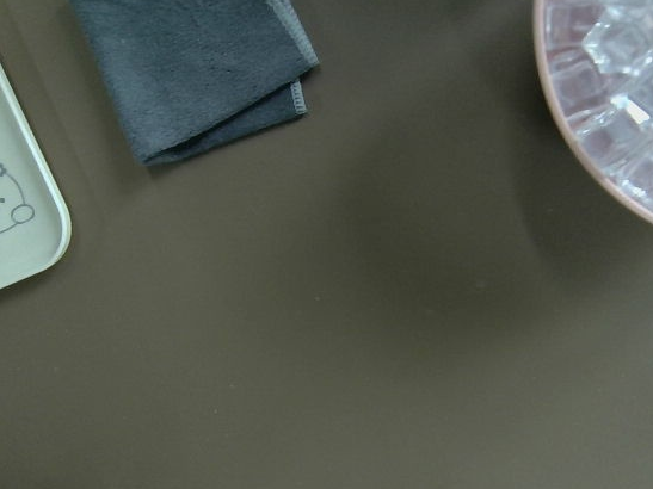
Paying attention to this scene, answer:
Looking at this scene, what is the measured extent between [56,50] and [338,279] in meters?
0.236

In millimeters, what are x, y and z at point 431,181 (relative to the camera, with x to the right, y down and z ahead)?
(64, -38, 334)

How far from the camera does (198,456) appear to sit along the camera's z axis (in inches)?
15.58

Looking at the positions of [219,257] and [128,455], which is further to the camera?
[128,455]

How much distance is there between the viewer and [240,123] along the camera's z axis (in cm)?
34.6

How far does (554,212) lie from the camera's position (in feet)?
1.060

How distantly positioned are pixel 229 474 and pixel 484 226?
0.813ft

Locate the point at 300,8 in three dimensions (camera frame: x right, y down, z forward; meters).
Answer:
(-0.016, -0.141, 0.332)

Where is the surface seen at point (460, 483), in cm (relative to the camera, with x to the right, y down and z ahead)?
(8.9, 15.9, 36.2)

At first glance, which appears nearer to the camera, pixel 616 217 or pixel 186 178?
pixel 616 217

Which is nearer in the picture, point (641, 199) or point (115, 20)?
point (641, 199)

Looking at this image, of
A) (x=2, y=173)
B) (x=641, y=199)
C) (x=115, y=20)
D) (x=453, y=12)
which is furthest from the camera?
(x=2, y=173)

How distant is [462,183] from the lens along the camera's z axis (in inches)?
13.01

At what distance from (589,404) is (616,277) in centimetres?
8.2

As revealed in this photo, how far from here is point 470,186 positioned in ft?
1.082

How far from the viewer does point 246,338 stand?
37.4 centimetres

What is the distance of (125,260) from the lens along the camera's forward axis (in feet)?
1.251

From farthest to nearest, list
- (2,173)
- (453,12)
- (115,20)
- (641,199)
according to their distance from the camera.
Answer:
(2,173) > (115,20) > (453,12) > (641,199)

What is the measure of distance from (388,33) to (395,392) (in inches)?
8.84

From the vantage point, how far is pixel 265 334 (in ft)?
1.216

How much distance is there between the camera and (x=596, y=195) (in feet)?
1.042

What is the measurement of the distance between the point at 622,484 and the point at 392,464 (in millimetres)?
146

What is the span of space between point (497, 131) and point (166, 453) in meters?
0.316
